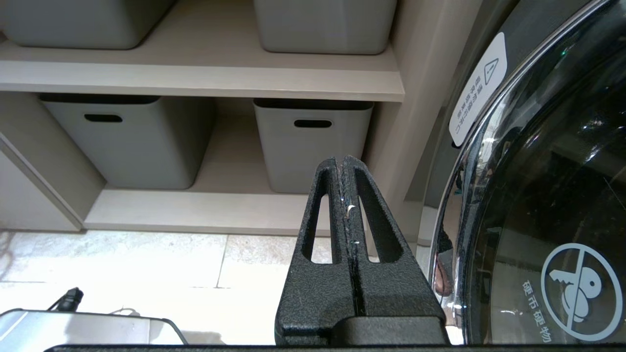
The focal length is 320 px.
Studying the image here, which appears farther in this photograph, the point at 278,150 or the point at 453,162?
the point at 278,150

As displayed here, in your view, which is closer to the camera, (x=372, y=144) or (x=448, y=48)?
(x=448, y=48)

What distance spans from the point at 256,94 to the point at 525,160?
394mm

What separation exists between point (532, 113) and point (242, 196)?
73.6 centimetres

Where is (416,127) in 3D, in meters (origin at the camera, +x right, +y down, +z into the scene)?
(0.156, -0.074, 0.484)

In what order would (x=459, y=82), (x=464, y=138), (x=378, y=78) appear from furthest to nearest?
(x=378, y=78)
(x=459, y=82)
(x=464, y=138)

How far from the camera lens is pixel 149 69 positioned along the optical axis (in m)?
0.54

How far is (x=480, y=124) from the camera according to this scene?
268mm

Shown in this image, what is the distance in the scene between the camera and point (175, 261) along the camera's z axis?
776mm

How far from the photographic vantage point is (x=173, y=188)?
2.818ft

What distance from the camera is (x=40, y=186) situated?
0.67 metres

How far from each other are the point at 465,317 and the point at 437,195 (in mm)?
123

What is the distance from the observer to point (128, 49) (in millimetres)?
569

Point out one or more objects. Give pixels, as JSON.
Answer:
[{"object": "round glass appliance door", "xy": [547, 196]}]

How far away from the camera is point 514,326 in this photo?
0.23 meters

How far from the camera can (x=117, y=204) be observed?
836mm

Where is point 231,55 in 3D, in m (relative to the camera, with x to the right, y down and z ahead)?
(-0.146, -0.215, 0.569)

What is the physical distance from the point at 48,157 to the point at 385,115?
0.71 m
